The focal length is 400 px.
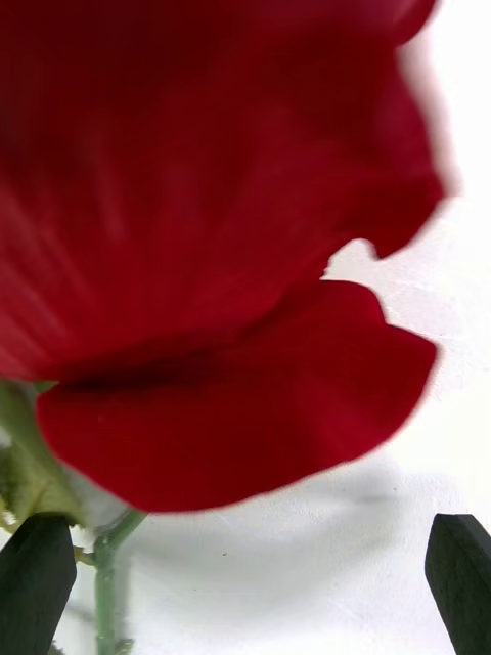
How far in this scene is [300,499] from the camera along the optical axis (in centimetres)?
11.3

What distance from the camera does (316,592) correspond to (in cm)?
12.9

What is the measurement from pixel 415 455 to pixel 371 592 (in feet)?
0.18

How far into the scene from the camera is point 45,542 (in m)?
0.09

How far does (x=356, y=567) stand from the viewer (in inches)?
4.90

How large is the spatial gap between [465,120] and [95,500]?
12.6 cm

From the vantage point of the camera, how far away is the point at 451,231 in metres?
0.08

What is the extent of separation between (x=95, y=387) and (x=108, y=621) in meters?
0.10

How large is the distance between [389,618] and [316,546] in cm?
4.5

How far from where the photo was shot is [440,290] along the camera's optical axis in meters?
0.09

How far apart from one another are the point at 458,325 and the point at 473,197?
0.094ft

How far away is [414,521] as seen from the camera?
0.12 m

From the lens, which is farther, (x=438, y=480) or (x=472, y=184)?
(x=438, y=480)

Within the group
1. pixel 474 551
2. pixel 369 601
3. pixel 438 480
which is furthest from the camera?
pixel 369 601

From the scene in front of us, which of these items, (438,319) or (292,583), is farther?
(292,583)

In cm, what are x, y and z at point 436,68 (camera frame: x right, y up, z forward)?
(3.6, 4.8, 7.2)

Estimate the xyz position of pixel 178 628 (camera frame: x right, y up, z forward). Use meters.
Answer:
(-0.021, -0.102, 0.135)

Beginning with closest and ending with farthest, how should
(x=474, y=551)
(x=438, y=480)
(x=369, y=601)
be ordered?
1. (x=474, y=551)
2. (x=438, y=480)
3. (x=369, y=601)

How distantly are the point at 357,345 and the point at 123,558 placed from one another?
0.10 m

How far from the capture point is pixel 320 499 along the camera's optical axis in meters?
0.11

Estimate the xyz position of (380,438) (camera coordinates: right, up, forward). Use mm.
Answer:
(35, -27, 100)

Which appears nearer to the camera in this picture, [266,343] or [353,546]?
[266,343]

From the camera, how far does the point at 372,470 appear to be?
109 mm
